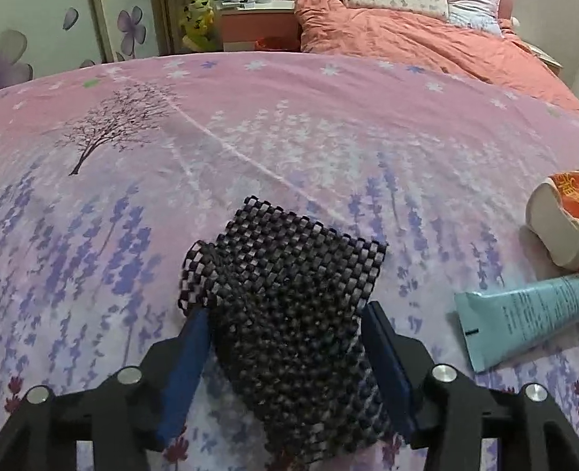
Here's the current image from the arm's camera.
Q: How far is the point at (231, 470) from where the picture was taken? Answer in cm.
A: 9.5
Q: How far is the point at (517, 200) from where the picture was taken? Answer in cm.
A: 18.8
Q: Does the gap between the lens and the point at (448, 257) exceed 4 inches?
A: Yep.
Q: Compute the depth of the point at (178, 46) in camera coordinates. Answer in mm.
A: 1813
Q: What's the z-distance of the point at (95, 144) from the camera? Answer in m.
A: 0.212
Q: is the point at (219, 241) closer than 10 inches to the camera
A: Yep.
